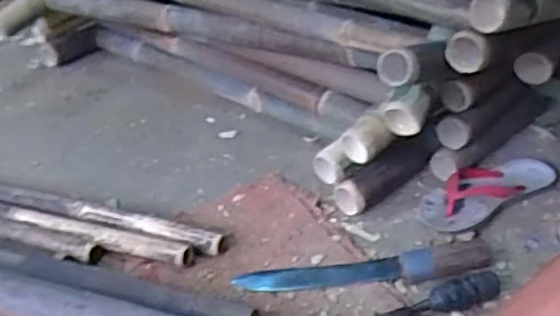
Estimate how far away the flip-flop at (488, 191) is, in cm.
96.3
